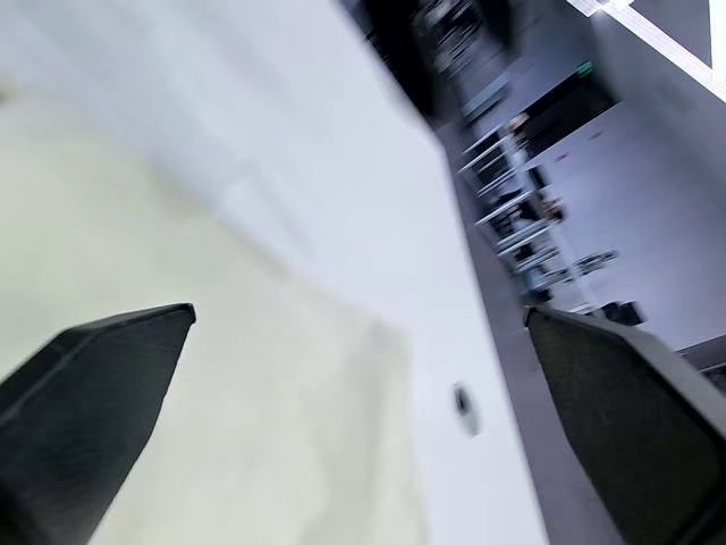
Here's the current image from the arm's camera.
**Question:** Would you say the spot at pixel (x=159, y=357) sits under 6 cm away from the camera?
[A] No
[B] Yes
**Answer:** [A]

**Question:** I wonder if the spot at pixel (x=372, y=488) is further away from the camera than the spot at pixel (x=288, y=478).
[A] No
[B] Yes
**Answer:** [B]

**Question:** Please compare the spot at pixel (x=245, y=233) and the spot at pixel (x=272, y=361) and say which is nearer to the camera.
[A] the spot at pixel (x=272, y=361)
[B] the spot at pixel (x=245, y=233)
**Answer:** [A]

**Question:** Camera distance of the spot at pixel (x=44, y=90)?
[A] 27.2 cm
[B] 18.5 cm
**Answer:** [B]

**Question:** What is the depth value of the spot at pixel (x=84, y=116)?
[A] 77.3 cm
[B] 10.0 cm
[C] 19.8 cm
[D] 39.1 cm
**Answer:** [C]

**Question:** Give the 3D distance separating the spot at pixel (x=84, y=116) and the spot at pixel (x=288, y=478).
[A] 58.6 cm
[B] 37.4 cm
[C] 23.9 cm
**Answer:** [C]

